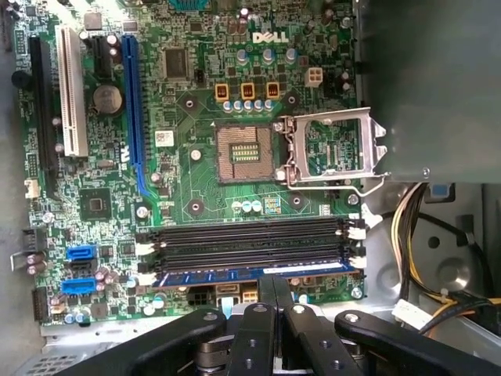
<question>the processor socket at [244, 153] how wide
a) 1.9 cm b) 4.0 cm</question>
<answer>b) 4.0 cm</answer>
<question>Need depth of the motherboard at [189, 180] from the camera.
a) 22.8 cm b) 39.5 cm</question>
<answer>a) 22.8 cm</answer>
